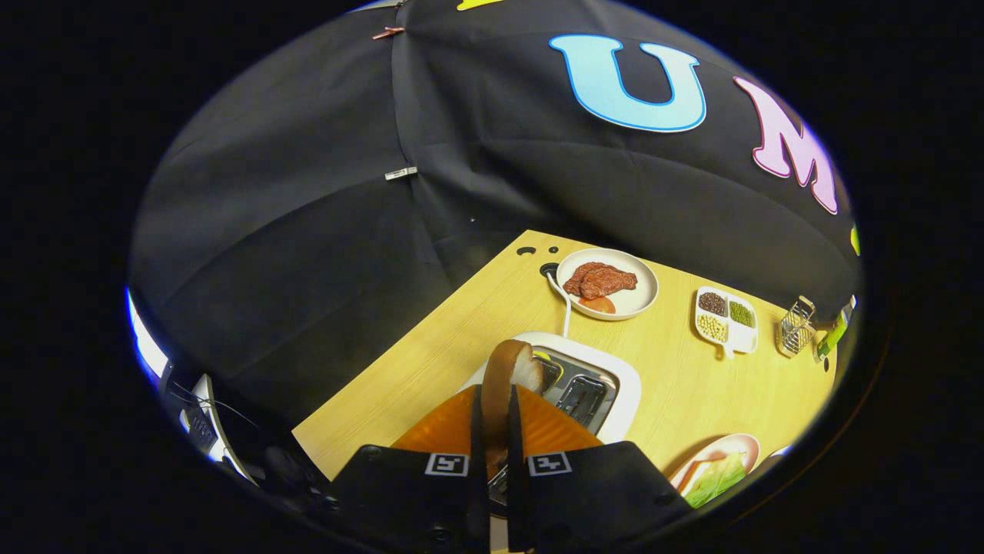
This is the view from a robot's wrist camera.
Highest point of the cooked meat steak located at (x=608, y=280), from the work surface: 3.2 centimeters
